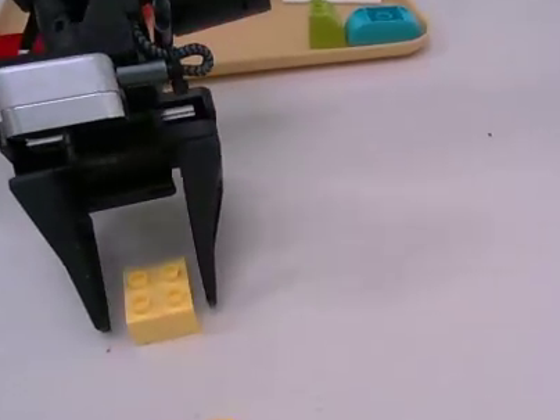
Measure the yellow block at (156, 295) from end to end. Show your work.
Actual span: about 3.7 cm
Edge pixels: (150, 268), (166, 338)
Apparent span = sqrt((166 - 150)^2 + (338 - 268)^2) = 72 px
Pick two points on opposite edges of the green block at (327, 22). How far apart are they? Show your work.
Actual span: about 3.5 cm
Edge pixels: (327, 3), (327, 47)
Apparent span = 47 - 3 = 44 px
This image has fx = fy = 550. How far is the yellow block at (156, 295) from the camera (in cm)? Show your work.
Depth = focal length * actual span / apparent span = 550 * 3.7 / 72 = 28.3 cm
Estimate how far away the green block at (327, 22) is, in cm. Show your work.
Depth = focal length * actual span / apparent span = 550 * 3.5 / 44 = 43.8 cm
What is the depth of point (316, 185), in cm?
35.1
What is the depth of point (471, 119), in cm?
40.0
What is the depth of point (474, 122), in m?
0.398
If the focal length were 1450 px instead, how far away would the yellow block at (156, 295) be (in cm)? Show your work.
Depth = focal length * actual span / apparent span = 1450 * 3.7 / 72 = 74.5 cm
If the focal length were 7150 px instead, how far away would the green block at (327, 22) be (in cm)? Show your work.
Depth = focal length * actual span / apparent span = 7150 * 3.5 / 44 = 568.8 cm
